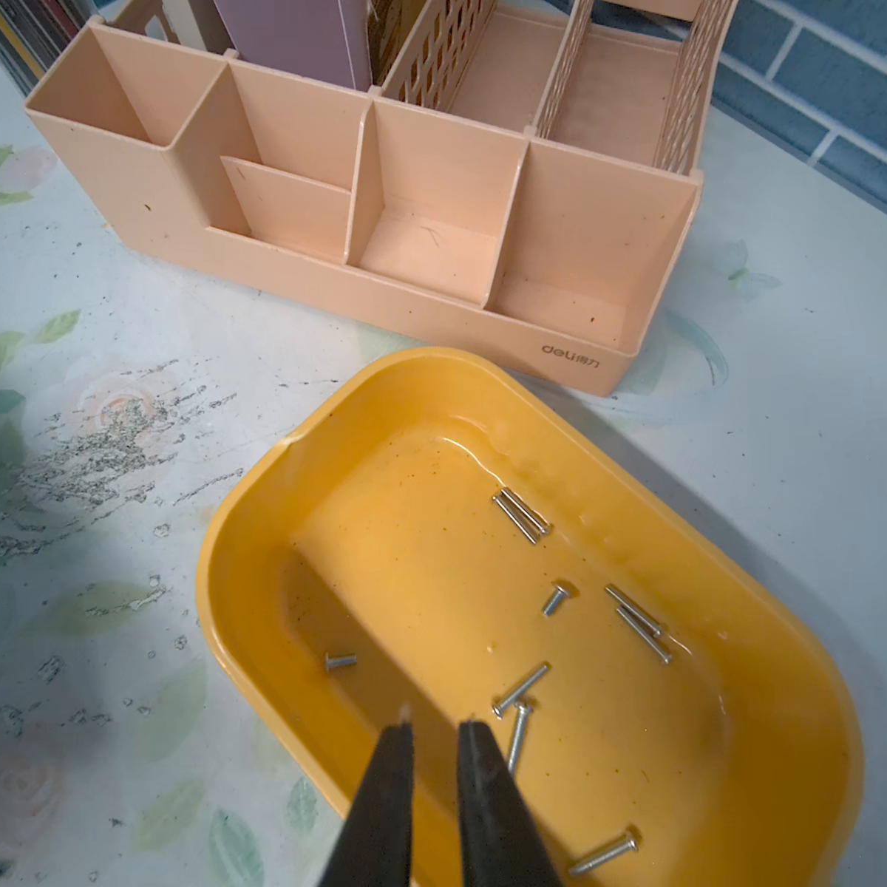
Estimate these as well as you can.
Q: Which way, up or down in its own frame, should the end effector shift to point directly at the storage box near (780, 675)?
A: Move the gripper down.
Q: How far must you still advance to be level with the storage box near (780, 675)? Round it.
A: 3 in.
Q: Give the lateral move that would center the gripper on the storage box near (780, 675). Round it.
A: Approximately 6 in to the right.
